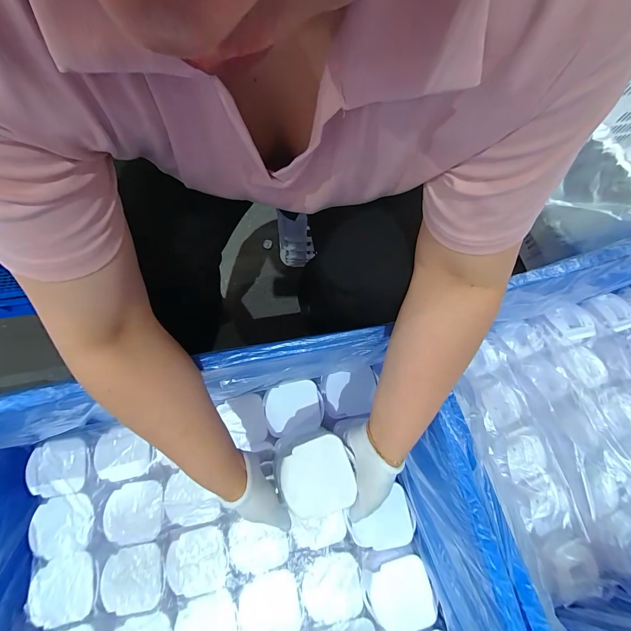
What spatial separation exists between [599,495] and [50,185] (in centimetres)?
85.7

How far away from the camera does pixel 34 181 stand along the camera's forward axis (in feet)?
0.555

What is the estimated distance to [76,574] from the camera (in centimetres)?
45.8

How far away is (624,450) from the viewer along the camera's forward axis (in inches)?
21.17

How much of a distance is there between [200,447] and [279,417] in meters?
0.205

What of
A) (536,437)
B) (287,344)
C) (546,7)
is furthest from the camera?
(536,437)

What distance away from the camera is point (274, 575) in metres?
0.471

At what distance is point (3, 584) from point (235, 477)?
1.403 feet

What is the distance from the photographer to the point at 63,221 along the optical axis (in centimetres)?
19.3

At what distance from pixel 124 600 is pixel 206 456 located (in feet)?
1.166

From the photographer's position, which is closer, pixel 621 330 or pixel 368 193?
pixel 368 193

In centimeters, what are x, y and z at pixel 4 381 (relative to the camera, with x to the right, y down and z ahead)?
(-72.1, 15.3, 68.7)

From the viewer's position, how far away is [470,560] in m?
0.318

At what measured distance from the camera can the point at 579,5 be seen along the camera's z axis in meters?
0.119

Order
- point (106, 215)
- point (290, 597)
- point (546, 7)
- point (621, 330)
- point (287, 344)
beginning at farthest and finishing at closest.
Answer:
point (621, 330) > point (290, 597) > point (287, 344) > point (106, 215) > point (546, 7)

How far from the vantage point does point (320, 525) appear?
1.618 feet

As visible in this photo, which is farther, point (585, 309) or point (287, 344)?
point (585, 309)

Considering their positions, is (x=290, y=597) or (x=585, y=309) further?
(x=585, y=309)

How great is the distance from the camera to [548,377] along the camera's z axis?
1.946 feet

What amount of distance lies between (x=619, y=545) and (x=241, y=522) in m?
0.638

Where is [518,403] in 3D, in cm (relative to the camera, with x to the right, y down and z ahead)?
(40.3, 17.4, 58.4)

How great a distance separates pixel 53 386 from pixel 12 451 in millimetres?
324

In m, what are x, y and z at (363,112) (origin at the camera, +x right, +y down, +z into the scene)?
(0.031, -0.132, 0.192)
